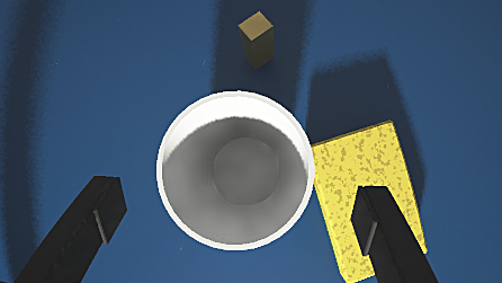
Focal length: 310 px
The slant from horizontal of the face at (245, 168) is 0°.
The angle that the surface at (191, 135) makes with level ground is 81°.
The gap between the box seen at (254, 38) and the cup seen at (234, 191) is 4.2 cm.
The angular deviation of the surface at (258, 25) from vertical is 89°.
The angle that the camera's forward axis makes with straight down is 7°.
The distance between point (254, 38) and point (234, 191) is 11.1 cm.
